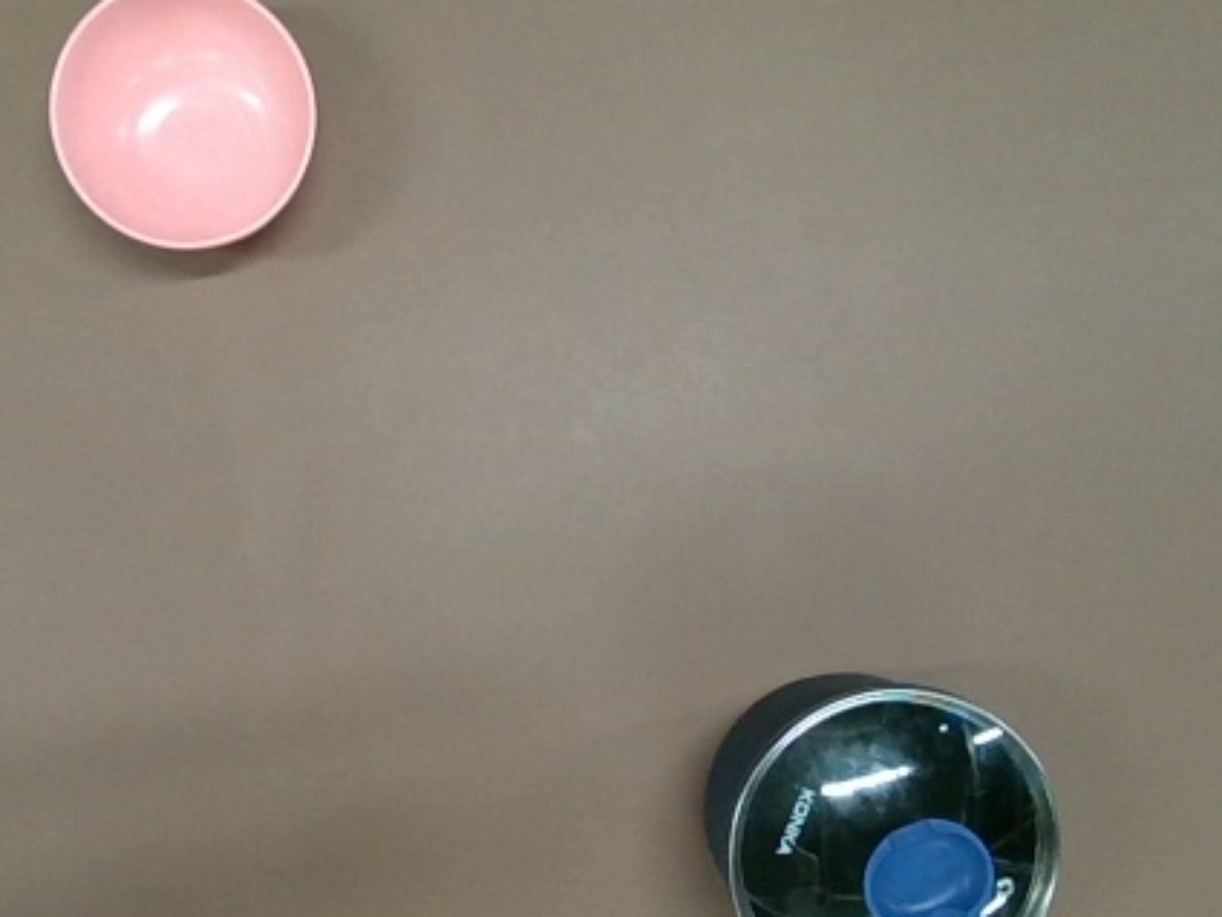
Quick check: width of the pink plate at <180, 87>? roughly 13.9 cm
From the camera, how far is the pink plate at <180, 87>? roughly 61.1 cm
